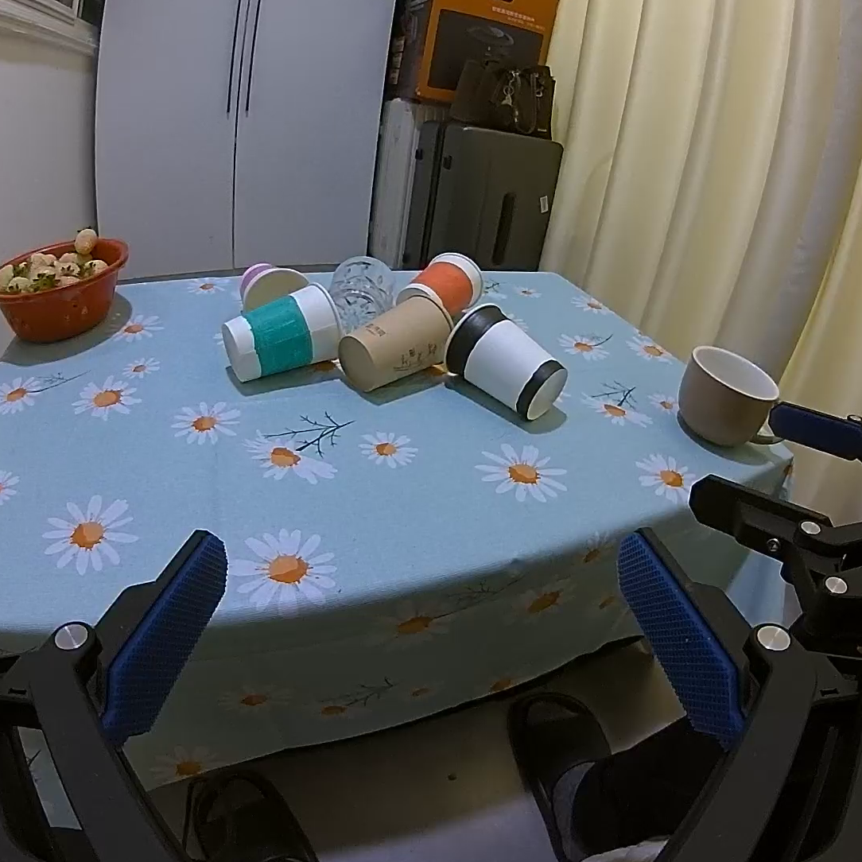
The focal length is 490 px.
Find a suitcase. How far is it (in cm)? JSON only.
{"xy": [483, 195], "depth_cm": 129.4}
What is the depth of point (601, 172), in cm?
120.8
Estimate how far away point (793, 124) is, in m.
0.625
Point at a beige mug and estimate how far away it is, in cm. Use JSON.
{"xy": [730, 395], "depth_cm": 37.8}
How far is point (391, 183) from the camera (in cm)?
159.0
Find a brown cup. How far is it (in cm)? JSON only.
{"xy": [403, 342], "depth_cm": 40.7}
